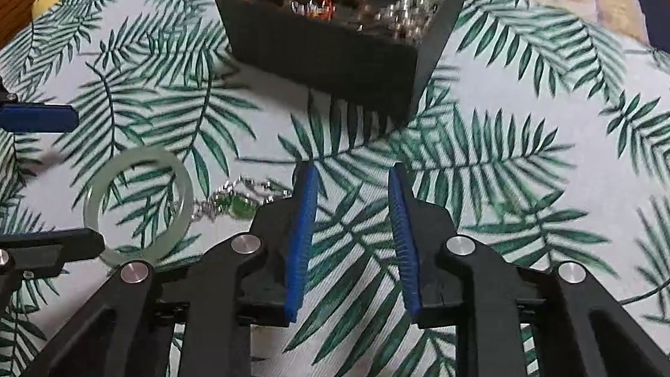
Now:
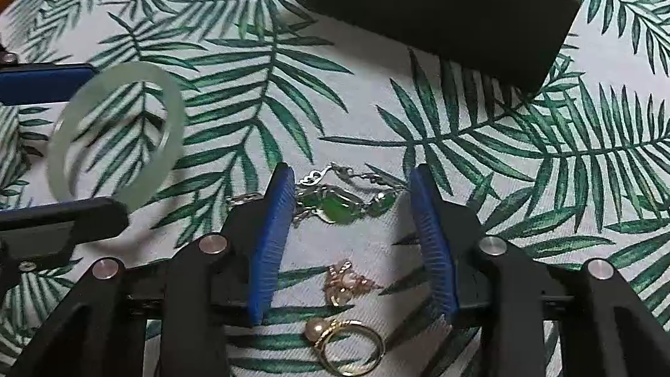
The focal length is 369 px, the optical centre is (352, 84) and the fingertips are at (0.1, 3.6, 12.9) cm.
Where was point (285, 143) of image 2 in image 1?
[210, 163]
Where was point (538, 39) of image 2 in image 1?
[399, 81]
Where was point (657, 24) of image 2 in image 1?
[553, 49]
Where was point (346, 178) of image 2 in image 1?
[249, 186]
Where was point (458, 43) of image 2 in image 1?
[342, 86]
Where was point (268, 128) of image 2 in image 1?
[200, 152]
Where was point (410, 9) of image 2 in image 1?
[303, 60]
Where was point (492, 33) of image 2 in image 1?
[362, 76]
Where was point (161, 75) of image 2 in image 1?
[126, 113]
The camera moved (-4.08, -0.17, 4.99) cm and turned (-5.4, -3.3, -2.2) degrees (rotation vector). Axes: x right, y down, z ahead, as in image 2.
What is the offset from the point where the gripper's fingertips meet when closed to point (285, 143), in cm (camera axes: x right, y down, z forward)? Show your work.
Match in image 1: (210, 163)
Lens distortion: too large to triangulate
Depth by eye ≈ 14.7 cm
Right of the camera = (x − centre x) × depth ÷ focal length = (285 − 352) × 14.7 ÷ 369 = -2.7 cm
Down from the camera = (y − centre y) × depth ÷ focal length = (143 − 84) × 14.7 ÷ 369 = 2.4 cm
From the fingertips = (right, down, depth) − fingertips = (-2.7, 2.4, 14.7) − (0.1, 3.6, 12.9) = (-2.8, -1.2, 1.8) cm
Between the fingers? no
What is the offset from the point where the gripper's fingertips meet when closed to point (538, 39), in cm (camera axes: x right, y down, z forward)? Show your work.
Match in image 1: (399, 81)
Lens distortion: too large to triangulate
Depth by eye ≈ 13.1 cm
Right of the camera ≈ 7.3 cm
Down from the camera ≈ -1.8 cm
From the fingertips = (right, down, depth) − fingertips = (7.3, -1.8, 13.1) − (0.1, 3.6, 12.9) = (7.2, -5.4, 0.2) cm
Between the fingers? no
